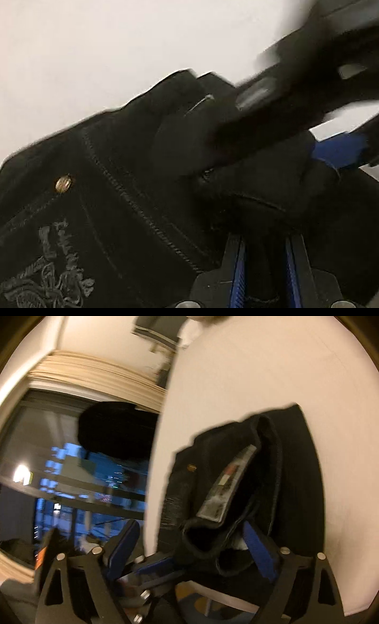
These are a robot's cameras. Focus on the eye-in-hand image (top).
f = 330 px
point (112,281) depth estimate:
0.160 m
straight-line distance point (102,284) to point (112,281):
0.006 m
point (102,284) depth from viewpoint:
0.160 m
